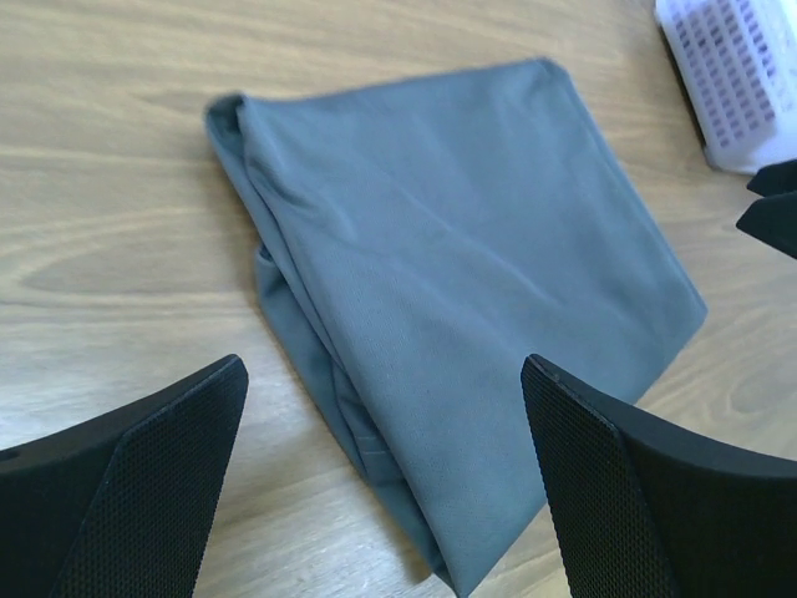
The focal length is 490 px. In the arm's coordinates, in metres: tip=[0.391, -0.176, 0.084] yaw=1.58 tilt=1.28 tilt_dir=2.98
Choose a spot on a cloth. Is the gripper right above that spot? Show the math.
Cloth: at (455, 227)
Spot straight below the gripper: (308, 397)
Gap right in the picture ≈ 0.068 m
Gap up in the picture ≈ 0.090 m
Picture right, in the arm's axes = (cos(yaw), sin(yaw)) = (cos(1.58), sin(1.58)) = (-0.009, 1.000)
Picture up, in the arm's axes = (-sin(yaw), cos(yaw)) = (-1.000, -0.009)
Move = gap right · picture right + gap up · picture up = 0.068 · (-0.009, 1.000) + 0.090 · (-1.000, -0.009) = (-0.091, 0.067) m
New position = tip + move = (0.391, -0.176) + (-0.091, 0.067) = (0.300, -0.109) m
Length of the move = √((-0.091)² + 0.067²) = 0.113 m
Lined up (within 0.02 m)? 0.113 ≥ 0.02, so no
